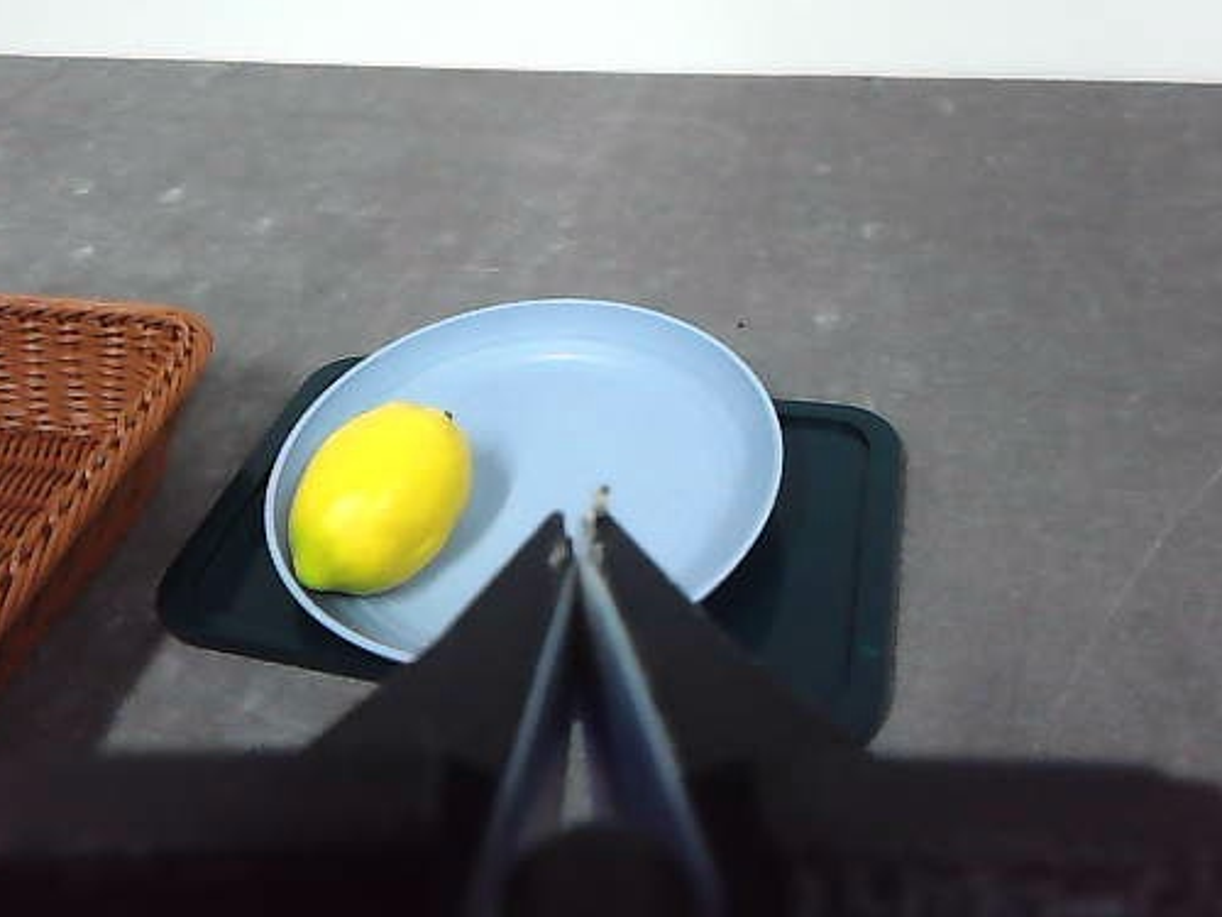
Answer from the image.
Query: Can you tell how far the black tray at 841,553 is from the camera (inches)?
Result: About 16.0 in from the camera.
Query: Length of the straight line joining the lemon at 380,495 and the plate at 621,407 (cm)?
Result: 12.6 cm
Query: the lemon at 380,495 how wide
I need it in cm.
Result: roughly 5.8 cm
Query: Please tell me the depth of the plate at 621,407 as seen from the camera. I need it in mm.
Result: It's about 469 mm away.
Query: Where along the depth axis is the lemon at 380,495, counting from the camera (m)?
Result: Estimated at 0.382 m.
